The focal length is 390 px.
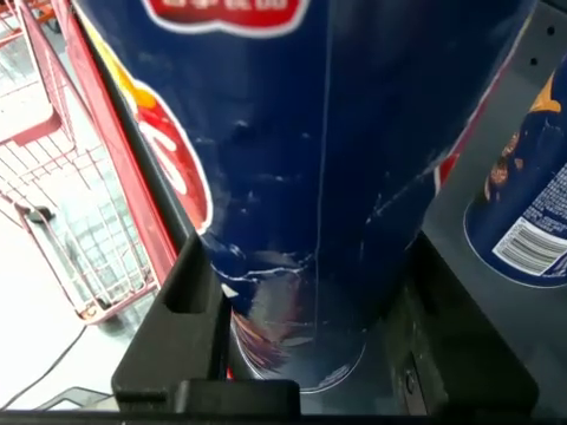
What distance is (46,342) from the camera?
1.111 m

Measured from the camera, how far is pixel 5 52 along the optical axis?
1.867 meters

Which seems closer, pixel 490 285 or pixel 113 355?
pixel 490 285

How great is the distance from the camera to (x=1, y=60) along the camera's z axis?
6.009ft

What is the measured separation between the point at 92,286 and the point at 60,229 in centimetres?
28.1

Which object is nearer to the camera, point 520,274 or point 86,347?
point 520,274

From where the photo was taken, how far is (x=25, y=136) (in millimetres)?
616

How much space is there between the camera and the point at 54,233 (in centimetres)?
129.6

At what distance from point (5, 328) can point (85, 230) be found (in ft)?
1.223

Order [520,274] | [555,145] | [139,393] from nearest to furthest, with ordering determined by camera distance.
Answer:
[139,393]
[555,145]
[520,274]

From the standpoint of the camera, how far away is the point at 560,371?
18.9 cm

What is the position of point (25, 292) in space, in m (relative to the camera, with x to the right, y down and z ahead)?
(-0.822, 0.254, 1.198)

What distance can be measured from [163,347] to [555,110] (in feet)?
0.546

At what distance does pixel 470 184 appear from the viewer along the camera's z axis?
25.4 centimetres

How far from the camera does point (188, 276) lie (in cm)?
9.5

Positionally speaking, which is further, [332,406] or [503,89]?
[503,89]

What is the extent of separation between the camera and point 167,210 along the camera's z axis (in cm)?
25.6

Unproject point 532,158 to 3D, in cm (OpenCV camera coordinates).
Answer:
(10.8, -2.3, 17.2)

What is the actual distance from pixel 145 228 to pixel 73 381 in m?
1.030

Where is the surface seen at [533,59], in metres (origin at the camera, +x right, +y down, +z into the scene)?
(0.192, -0.118, 0.305)

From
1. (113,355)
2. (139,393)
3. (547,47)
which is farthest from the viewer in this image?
(113,355)

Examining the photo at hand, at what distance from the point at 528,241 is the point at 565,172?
1.78 inches

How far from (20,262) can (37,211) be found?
0.176 metres
